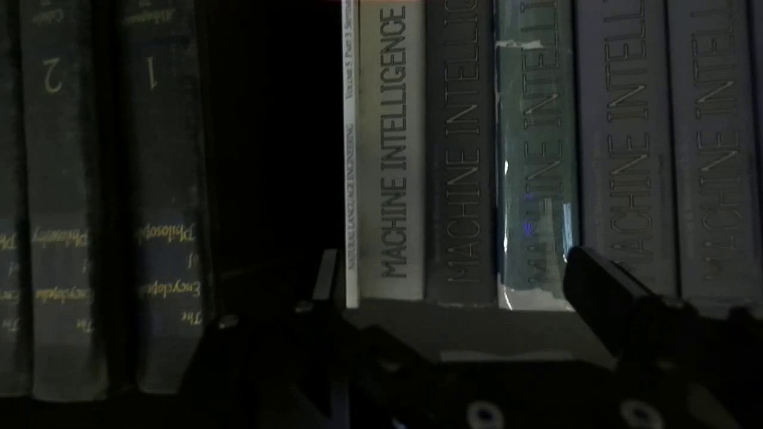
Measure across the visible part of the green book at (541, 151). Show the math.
True size ~ 3.9 cm
Edges: (500, 153), (576, 151)
Apparent size = sqrt((576 - 500)**2 + (153 - 151)**2) = 76 px
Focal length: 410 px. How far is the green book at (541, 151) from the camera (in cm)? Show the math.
Depth = focal length * true size / apparent size = 410 * 3.9 / 76 = 21.0 cm
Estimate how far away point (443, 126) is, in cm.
23.1
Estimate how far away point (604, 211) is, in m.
0.211
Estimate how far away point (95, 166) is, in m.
0.195
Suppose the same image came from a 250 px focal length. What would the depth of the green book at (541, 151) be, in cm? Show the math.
Depth = focal length * true size / apparent size = 250 * 3.9 / 76 = 12.8 cm
